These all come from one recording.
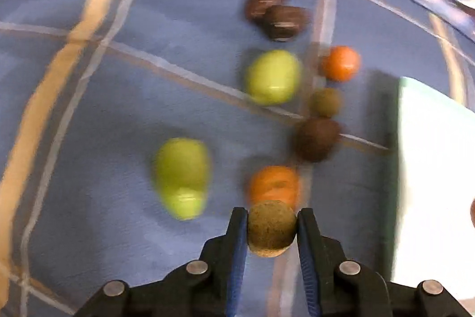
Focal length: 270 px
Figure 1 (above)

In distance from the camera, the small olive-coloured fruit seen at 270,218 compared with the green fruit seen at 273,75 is closer.
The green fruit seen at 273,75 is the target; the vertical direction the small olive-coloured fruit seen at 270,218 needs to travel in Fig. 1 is up.
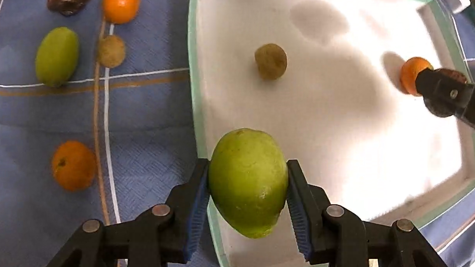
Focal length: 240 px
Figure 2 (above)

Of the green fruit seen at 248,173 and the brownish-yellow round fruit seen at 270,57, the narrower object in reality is the brownish-yellow round fruit.
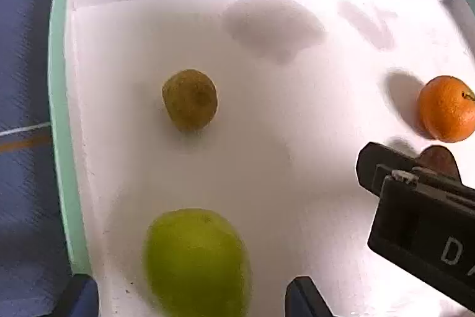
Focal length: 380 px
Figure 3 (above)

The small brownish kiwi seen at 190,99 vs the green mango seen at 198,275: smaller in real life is the small brownish kiwi.
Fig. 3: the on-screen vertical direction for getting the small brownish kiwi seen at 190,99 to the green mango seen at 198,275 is down
